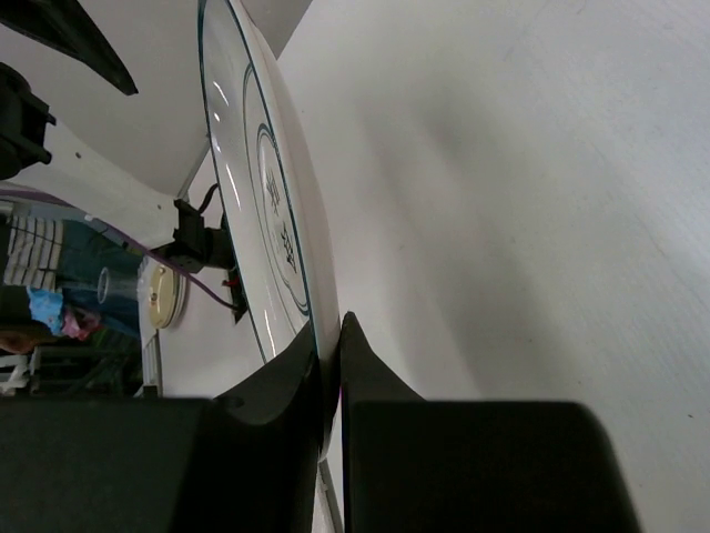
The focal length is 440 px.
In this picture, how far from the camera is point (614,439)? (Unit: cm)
27.4 cm
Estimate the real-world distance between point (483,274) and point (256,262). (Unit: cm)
20.6 cm
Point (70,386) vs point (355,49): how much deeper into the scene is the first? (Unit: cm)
223.3 cm
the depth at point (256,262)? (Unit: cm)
23.3 cm
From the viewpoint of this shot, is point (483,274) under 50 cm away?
yes
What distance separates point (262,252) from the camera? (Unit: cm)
22.3 cm
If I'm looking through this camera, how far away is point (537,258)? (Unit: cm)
32.9 cm
